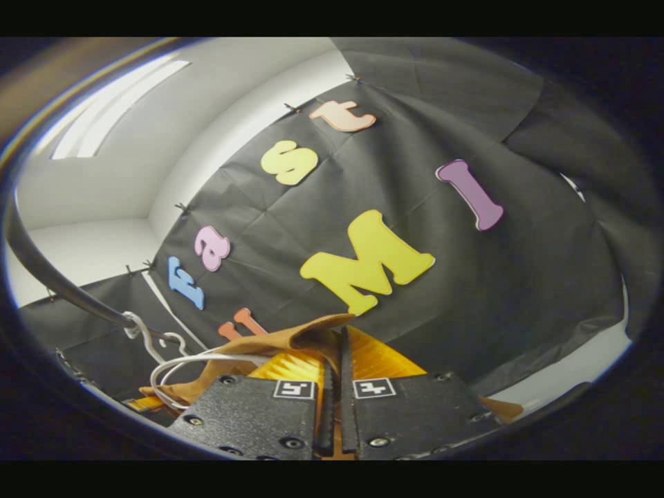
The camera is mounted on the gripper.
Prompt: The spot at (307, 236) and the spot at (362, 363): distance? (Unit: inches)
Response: 23.4 inches

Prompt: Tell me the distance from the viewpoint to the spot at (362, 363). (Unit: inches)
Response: 3.6 inches

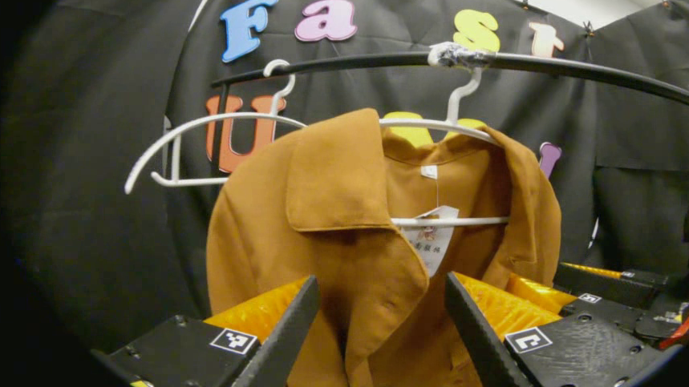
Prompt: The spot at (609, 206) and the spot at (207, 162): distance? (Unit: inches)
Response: 51.1 inches

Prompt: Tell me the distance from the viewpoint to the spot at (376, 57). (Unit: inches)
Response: 8.1 inches

